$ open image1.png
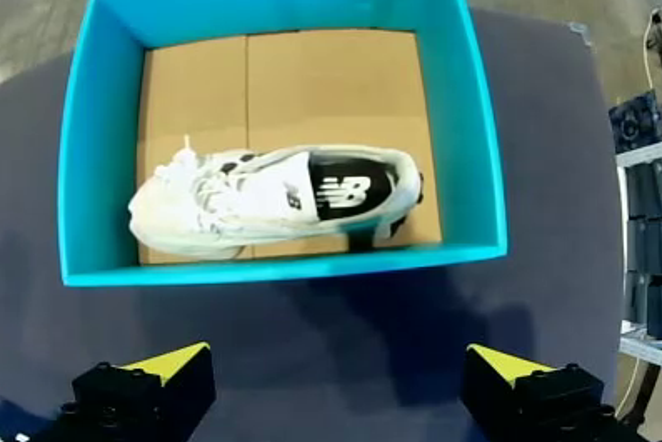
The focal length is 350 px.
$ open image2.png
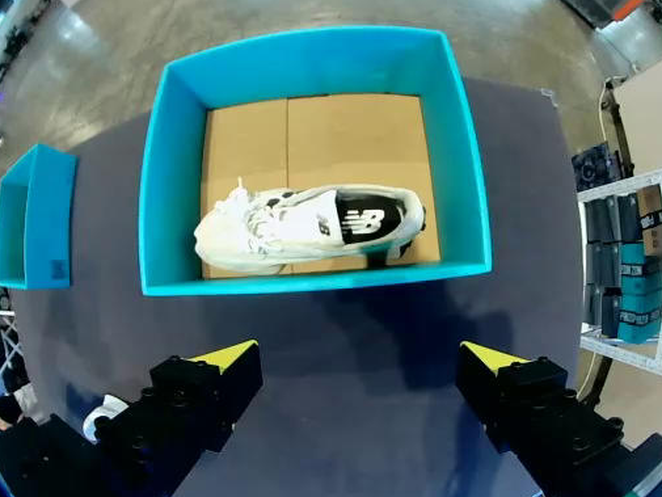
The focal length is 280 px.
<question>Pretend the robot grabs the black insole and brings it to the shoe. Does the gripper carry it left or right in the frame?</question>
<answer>left</answer>
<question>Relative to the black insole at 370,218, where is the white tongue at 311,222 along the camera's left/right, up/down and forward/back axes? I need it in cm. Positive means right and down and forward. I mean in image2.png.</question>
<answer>-6.1, +1.0, -6.3</answer>
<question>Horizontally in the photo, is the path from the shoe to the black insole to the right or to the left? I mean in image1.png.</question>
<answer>right</answer>
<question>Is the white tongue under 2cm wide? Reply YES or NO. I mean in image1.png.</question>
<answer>NO</answer>
